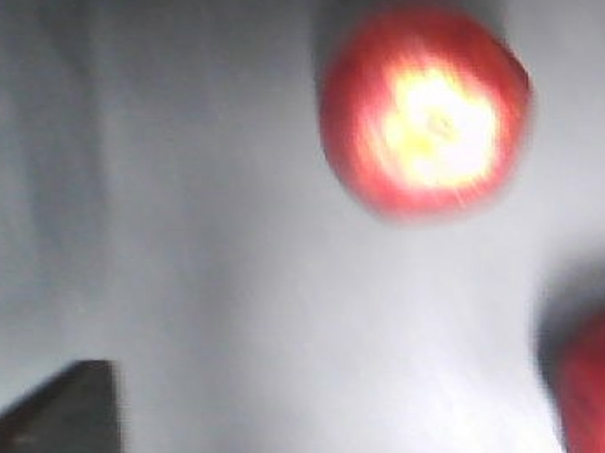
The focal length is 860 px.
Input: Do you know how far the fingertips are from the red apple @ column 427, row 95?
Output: Roughly 6.2 in.
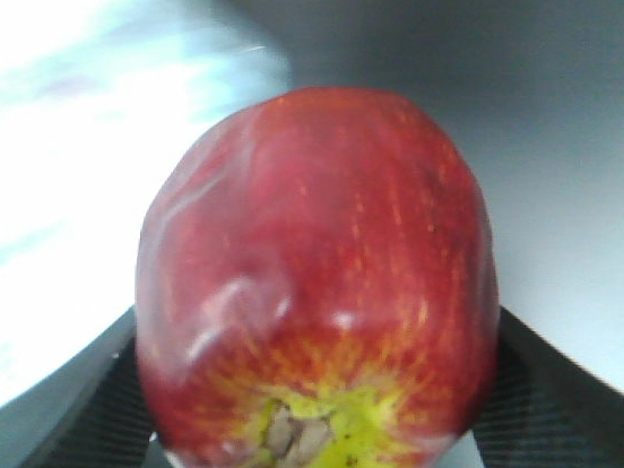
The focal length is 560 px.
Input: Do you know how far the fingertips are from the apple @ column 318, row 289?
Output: Roughly 1.6 in.
